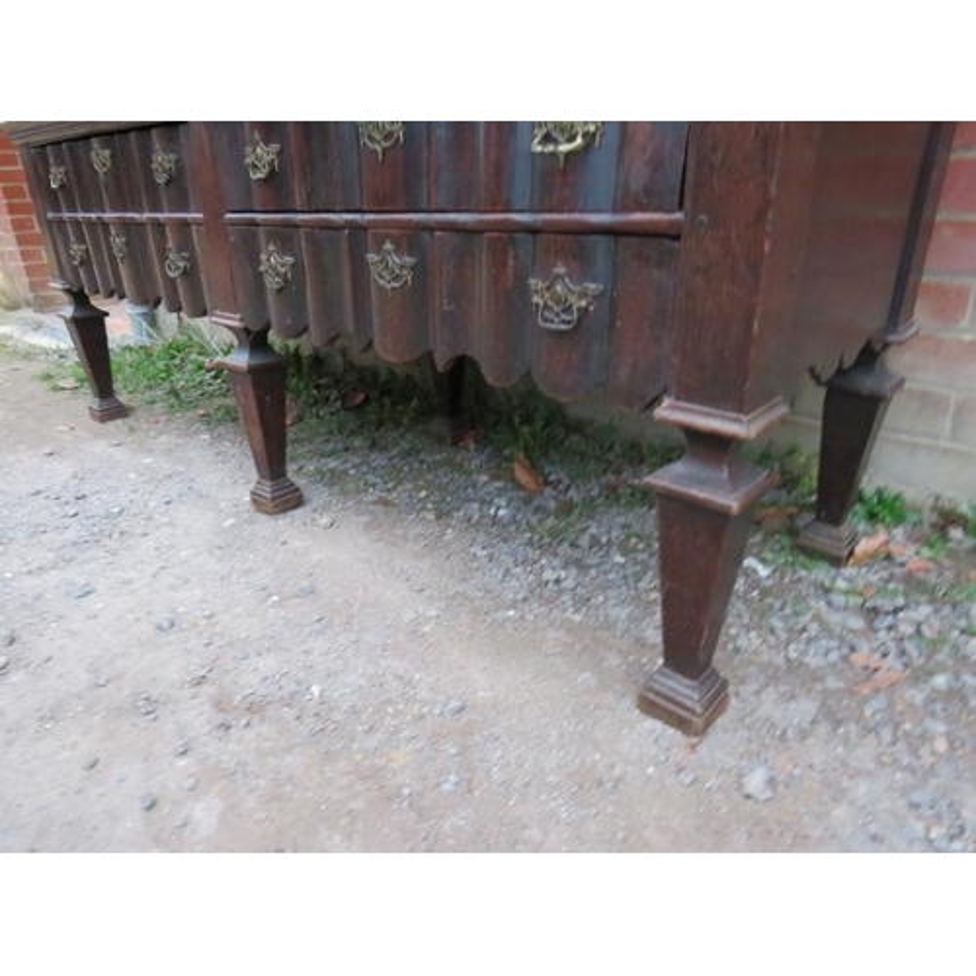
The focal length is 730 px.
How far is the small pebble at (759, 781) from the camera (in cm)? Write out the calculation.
Opposite edges: (759, 765), (759, 801)
Physical span ≈ 4.5 cm
Apparent span = 801 - 765 = 36 px
Depth = focal length · physical span / apparent span = 730 · 4.5 / 36 = 91.2 cm
